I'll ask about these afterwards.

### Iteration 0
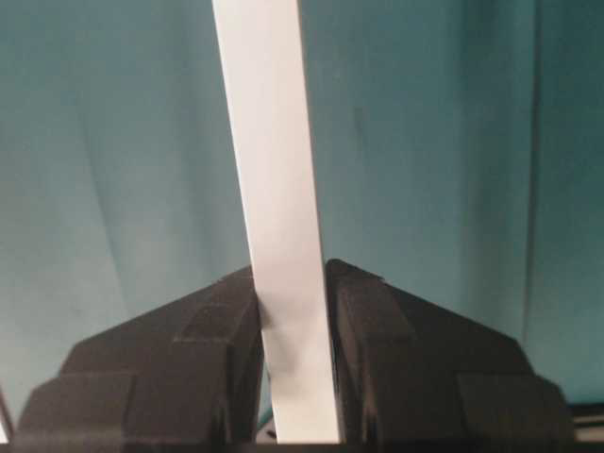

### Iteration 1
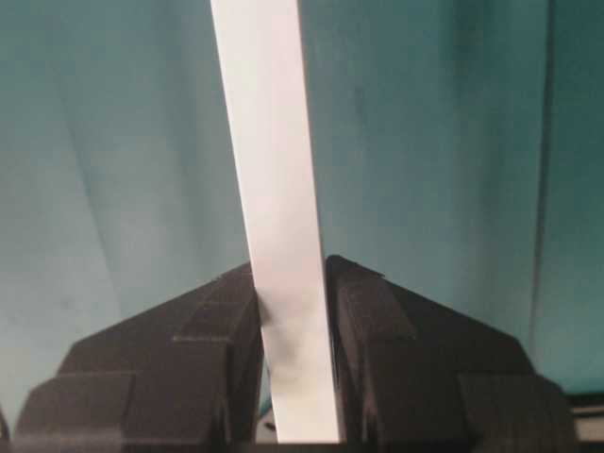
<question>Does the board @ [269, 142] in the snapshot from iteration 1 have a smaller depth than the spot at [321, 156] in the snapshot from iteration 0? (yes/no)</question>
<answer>yes</answer>
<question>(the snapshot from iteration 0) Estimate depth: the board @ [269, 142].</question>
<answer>11.8 centimeters</answer>
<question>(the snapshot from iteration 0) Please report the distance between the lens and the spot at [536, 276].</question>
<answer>50.3 centimeters</answer>
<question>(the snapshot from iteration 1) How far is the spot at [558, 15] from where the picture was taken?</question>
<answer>40.5 centimeters</answer>
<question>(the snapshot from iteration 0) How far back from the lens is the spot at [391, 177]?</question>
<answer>47.5 centimeters</answer>
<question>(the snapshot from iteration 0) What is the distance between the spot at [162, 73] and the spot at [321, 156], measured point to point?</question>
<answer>13.2 centimeters</answer>
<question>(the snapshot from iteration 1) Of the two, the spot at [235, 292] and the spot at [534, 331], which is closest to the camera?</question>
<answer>the spot at [235, 292]</answer>
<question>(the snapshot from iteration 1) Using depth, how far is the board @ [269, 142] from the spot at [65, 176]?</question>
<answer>38.0 centimeters</answer>
